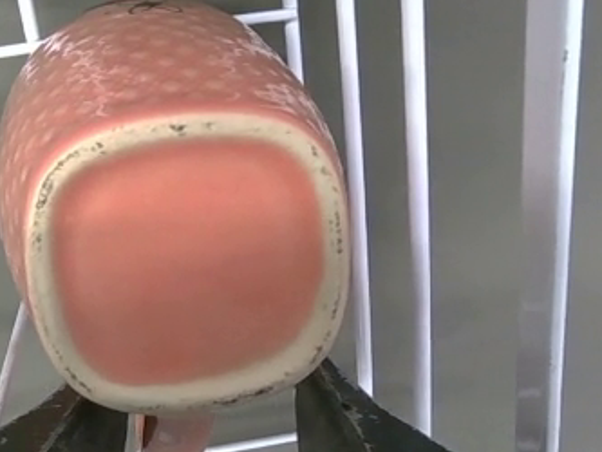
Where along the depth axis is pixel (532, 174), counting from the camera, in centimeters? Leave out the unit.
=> 10.0
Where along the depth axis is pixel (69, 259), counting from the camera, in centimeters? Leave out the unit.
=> 8.8
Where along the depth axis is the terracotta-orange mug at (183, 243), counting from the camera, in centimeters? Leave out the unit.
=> 9.1
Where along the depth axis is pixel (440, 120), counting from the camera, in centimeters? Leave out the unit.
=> 21.5
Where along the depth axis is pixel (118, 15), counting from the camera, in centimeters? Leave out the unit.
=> 12.1
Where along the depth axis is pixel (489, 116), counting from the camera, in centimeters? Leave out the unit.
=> 21.8
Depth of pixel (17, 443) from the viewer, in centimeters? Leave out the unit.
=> 9.0
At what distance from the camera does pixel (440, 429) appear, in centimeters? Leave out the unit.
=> 24.9
